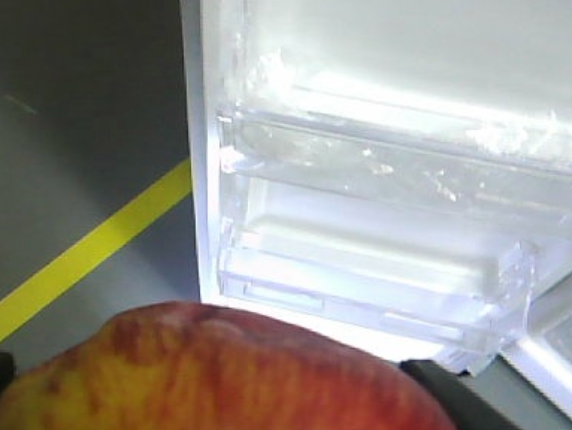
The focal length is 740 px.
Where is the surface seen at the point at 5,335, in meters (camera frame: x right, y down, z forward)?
(-0.427, 0.184, 1.089)

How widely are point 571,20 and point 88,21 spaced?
1111 millimetres

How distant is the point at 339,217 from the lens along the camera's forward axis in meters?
0.687

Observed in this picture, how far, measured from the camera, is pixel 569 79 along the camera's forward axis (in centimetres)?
46.5

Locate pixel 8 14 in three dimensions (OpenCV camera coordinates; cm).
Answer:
(-52.5, -38.2, 136.1)

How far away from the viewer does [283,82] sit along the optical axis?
1.583 feet

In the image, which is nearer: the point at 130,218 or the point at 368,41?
the point at 368,41

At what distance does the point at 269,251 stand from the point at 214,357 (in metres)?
0.639

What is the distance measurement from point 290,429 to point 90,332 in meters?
1.077

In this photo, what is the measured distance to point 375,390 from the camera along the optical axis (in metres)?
0.090

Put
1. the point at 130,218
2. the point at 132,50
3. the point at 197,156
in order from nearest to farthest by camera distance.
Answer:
the point at 197,156
the point at 130,218
the point at 132,50

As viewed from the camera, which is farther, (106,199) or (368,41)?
(106,199)

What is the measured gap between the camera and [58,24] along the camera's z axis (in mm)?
1358

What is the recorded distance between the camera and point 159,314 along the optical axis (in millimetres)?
98

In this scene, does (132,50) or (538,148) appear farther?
(132,50)

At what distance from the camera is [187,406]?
0.082 metres

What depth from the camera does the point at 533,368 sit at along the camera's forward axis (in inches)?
41.81

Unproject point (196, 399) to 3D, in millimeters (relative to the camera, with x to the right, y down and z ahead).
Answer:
(-10, 21, 82)

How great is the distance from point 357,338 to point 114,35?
0.802 metres

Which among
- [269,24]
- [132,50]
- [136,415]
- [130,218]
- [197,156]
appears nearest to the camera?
[136,415]

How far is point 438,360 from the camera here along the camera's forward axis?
3.087 ft

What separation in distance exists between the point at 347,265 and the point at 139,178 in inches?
23.31
